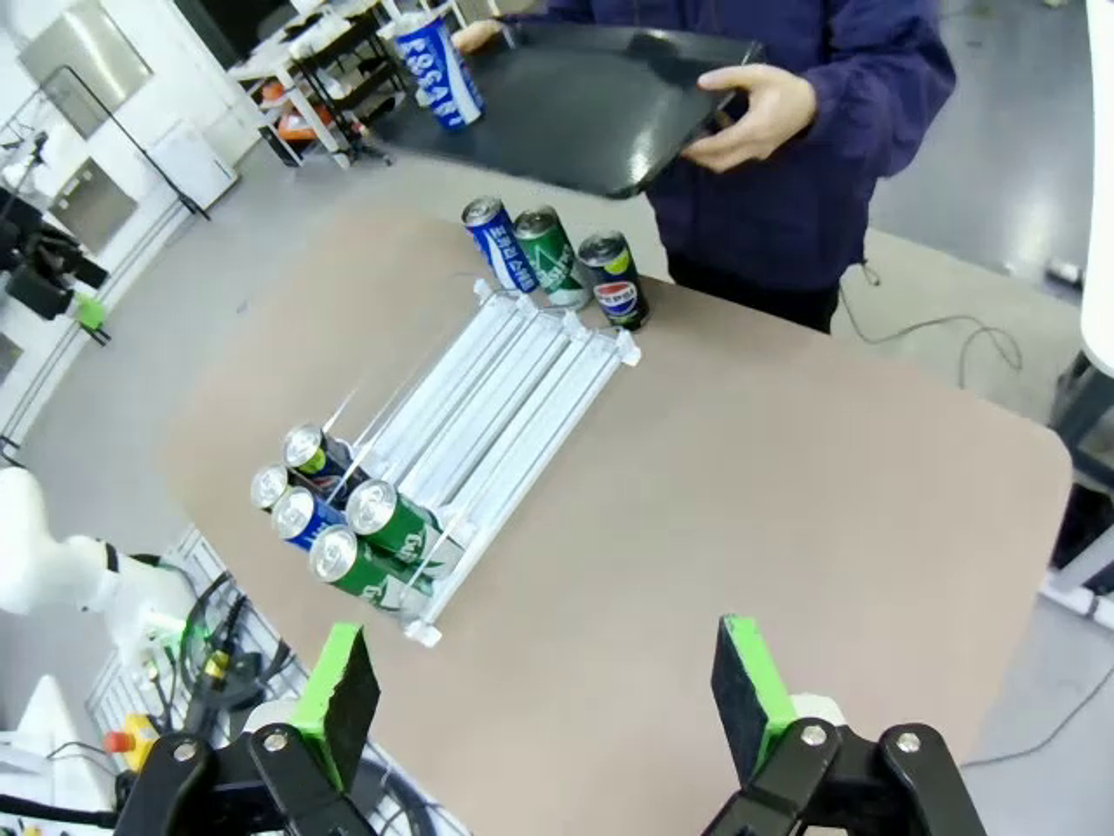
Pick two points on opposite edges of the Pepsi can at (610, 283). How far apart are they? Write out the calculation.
Physical size ~ 5.1 cm
Opposite edges: (593, 291), (638, 272)
Size in pixels = sqrt((638 - 593)**2 + (291 - 272)**2) = 49 px
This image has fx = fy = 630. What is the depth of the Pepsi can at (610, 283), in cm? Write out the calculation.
Depth = focal length * physical size / size in pixels = 630 * 5.1 / 49 = 65.6 cm
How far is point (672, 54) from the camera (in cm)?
52.4
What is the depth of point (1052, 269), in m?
1.470
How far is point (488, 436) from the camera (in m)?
0.685
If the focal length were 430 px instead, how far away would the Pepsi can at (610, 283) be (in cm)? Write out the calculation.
Depth = focal length * physical size / size in pixels = 430 * 5.1 / 49 = 44.8 cm
